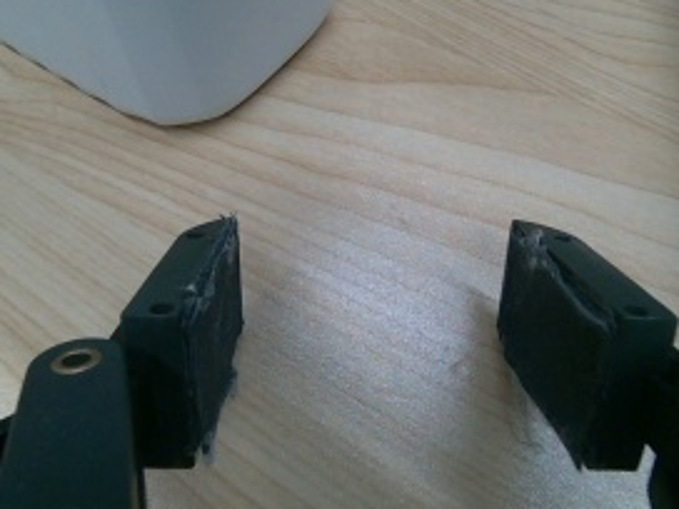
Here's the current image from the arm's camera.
**Question:** Kindly provide the distance between the spot at (270, 290) and the spot at (610, 400). In centimeters, please.
**Answer:** 6.4

**Question:** Estimate the true distance between the spot at (83, 323) and the spot at (36, 43). In centimeters, please.
**Answer:** 7.0

**Question:** How far does the spot at (320, 303) lie from the point of view of this shot, in centimeters?
**Answer:** 11.0

**Question:** Determine whether the spot at (83, 323) is positioned at a distance of less than 4.8 cm from the camera. Reply YES or NO.
**Answer:** NO.

**Question:** Distance from the spot at (353, 38) to the spot at (340, 405), in centimeters?
**Answer:** 9.9

**Question:** Depth reading at the spot at (353, 38), in centimeters?
**Answer:** 14.7

